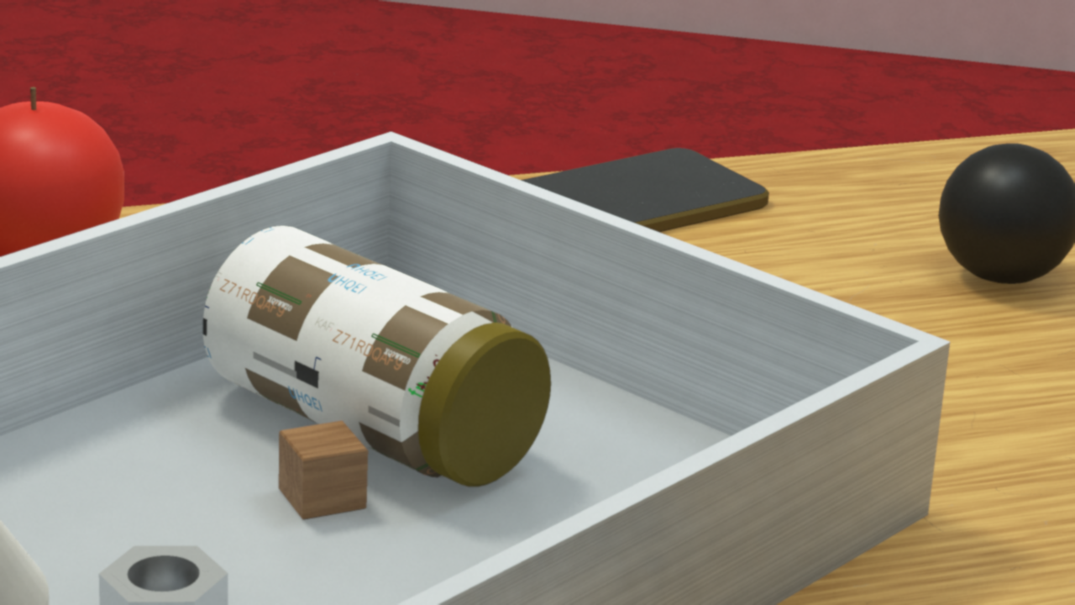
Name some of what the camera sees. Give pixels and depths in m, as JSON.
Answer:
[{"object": "cube", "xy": [322, 470], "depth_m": 0.961}, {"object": "jar", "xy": [377, 355], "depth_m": 0.977}]

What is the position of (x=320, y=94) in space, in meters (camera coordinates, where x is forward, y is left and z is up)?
(4.225, 0.360, 0.344)

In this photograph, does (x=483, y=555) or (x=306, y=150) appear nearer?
(x=483, y=555)

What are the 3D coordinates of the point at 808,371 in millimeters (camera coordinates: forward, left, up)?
(1012, -107, -27)

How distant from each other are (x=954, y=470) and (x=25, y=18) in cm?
367.8

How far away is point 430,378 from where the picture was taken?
964 millimetres

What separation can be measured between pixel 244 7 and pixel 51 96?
57.9 centimetres

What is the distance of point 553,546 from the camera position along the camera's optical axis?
81.3cm

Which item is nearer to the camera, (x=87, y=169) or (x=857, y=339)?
(x=857, y=339)

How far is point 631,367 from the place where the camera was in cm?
107.6

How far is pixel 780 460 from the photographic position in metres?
0.903

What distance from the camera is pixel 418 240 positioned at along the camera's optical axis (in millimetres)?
1144

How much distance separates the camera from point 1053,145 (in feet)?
4.582

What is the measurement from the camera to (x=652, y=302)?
105.8 cm

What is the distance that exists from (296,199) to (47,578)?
24.6 centimetres

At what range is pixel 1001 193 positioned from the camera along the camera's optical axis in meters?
1.178

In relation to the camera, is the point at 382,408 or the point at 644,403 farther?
the point at 644,403

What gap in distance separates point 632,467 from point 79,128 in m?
0.313
